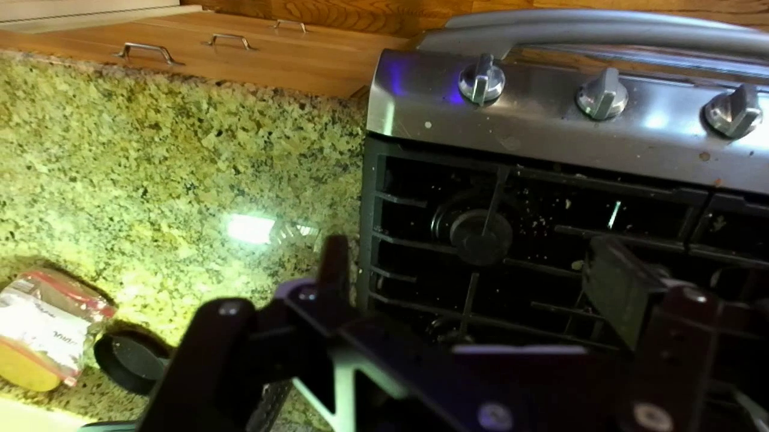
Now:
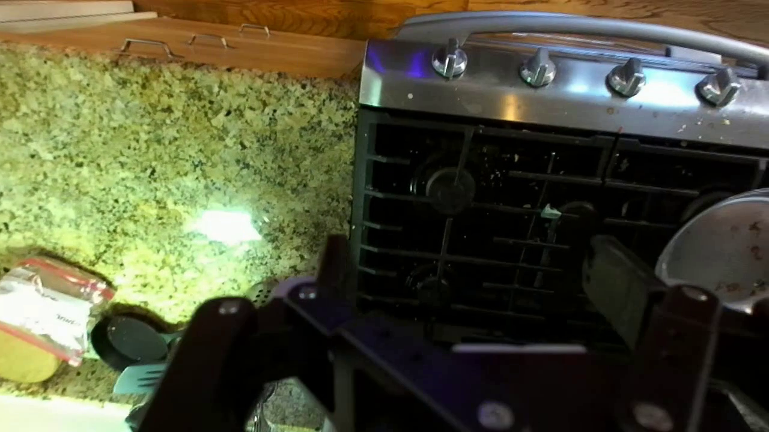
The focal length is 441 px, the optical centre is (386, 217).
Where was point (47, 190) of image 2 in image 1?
[45, 203]
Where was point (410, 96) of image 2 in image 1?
[427, 125]
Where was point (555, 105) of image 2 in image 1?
[623, 145]
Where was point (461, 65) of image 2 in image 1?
[497, 87]
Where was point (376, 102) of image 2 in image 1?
[386, 130]
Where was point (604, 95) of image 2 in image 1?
[696, 134]
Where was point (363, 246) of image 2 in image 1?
[372, 294]
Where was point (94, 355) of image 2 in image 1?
[101, 368]
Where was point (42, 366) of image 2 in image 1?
[45, 379]
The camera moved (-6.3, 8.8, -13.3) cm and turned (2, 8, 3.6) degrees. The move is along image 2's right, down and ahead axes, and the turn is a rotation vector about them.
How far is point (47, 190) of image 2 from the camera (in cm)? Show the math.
In image 1: (45, 203)
Lens distortion: small
With the camera's turn undone = (45, 203) rotated by (-2, -8, -3.6) degrees = (-66, 244)
Shift in x = -66 − 47 = -113 px
Pixels from centre = -66 − 386 = -452 px
Depth = (focal length × move right − pixels from centre × move ahead) / shift = (441 × (-6.3) − (-452) × (-13.3)) / (-113) = (-2778.3 − 6011.6) / (-113) = -8789.9 / (-113) = 77.8 cm
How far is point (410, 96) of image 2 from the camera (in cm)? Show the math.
In image 1: (427, 125)
Lens distortion: small
With the camera's turn undone = (427, 125) rotated by (-2, -8, -3.6) degrees = (360, 141)
Shift in x = 360 − 410 = -50 px
Pixels from centre = 360 − 386 = -26 px
Depth = (focal length × move right − pixels from centre × move ahead) / shift = (441 × (-6.3) − (-26) × (-13.3)) / (-50) = (-2778.3 − 345.8) / (-50) = -3124.1 / (-50) = 62.5 cm
